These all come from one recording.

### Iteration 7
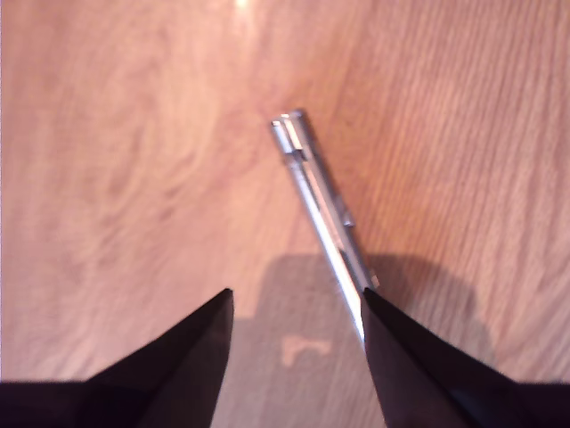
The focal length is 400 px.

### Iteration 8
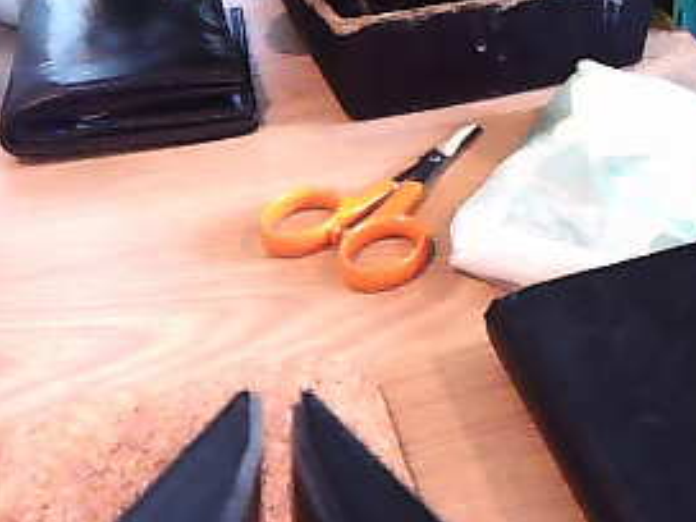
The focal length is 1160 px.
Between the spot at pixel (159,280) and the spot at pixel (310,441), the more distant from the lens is the spot at pixel (159,280).
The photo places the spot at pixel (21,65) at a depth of 43.0 centimetres.
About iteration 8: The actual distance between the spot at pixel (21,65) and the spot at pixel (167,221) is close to 10.0 centimetres.
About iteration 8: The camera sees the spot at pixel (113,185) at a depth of 40.2 centimetres.
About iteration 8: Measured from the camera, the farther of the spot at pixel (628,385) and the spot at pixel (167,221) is the spot at pixel (167,221).
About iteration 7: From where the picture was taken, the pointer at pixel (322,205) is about 16.9 centimetres away.
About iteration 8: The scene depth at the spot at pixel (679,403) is 26.5 centimetres.
